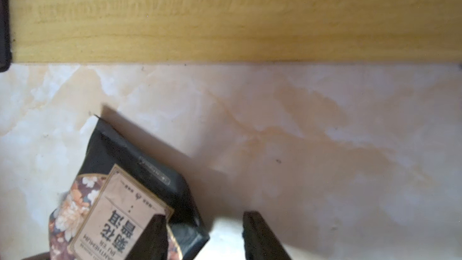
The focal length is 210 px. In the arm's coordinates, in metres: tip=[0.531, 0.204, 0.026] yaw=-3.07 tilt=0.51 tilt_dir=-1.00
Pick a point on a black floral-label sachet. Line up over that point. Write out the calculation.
Black floral-label sachet: pixel (110, 212)
Going straight down, the gripper lands at: (206, 225)
Gap right in the picture ≈ -0.047 m
Gap up in the picture ≈ 0.002 m
Picture right, in the arm's axes = (cos(yaw), sin(yaw)) = (cos(-3.07), sin(-3.07)) = (-0.997, -0.072)
Picture up, in the arm's axes = (-sin(yaw), cos(yaw)) = (0.072, -0.997)
Move = gap right × picture right + gap up × picture up = -0.047 × (-0.997, -0.072) + 0.002 × (0.072, -0.997) = (0.047, 0.001) m
New position = tip + move = (0.531, 0.204) + (0.047, 0.001) = (0.578, 0.205) m
Distance to move = √(0.047² + 0.001²) = 0.047 m
Already lined up (within 0.02 m)? 0.047 ≥ 0.02, so no
